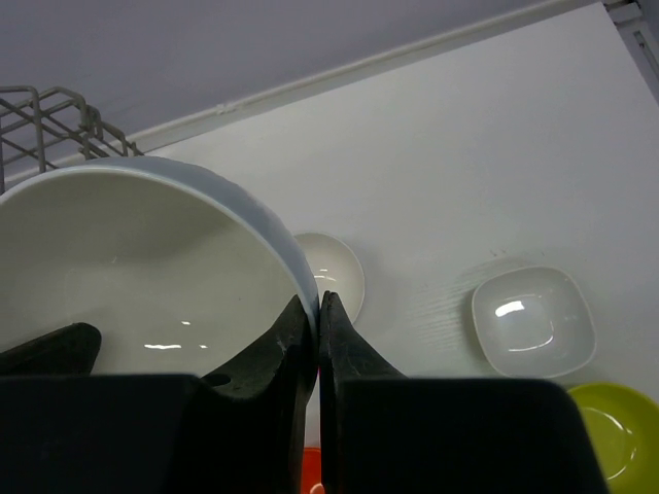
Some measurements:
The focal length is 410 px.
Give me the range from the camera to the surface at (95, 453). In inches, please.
About 1.2 in from the camera.

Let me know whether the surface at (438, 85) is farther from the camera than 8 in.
Yes.

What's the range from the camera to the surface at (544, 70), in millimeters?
Estimated at 479 mm.

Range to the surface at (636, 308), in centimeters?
Its depth is about 40.3 cm.

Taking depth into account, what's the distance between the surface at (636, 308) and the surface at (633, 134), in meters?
Looks like 0.192 m.

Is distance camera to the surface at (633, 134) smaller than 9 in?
No.

